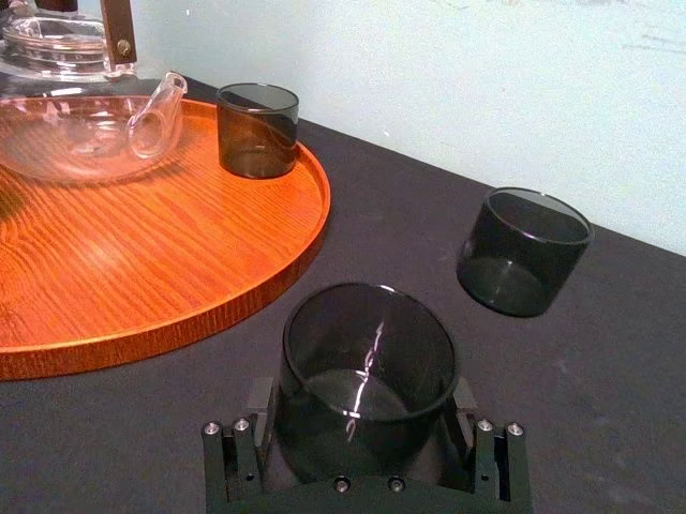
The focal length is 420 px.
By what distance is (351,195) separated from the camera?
368 mm

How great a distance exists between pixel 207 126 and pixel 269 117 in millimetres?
135

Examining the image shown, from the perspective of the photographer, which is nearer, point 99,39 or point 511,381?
point 511,381

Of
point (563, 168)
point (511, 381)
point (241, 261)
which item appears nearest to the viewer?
point (511, 381)

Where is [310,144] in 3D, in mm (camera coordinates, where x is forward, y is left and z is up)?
(446, 37, 127)

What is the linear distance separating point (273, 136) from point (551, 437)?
278 millimetres

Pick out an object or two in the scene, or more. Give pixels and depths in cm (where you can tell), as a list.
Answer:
- glass (369, 371)
- tray (161, 257): 25.9 cm

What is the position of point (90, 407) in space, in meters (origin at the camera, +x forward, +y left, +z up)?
(0.180, 0.110, -0.062)

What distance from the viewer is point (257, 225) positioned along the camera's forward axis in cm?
30.1

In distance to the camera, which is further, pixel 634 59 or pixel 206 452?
pixel 634 59

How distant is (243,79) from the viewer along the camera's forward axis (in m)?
0.531

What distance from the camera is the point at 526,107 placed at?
0.388 meters

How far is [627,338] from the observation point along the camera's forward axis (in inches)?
10.57

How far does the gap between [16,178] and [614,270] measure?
46.0cm

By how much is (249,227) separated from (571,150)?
301 millimetres

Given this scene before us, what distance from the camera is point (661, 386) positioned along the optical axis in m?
0.239

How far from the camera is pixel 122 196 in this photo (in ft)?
1.004

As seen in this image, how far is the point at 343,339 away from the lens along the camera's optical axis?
0.627 feet
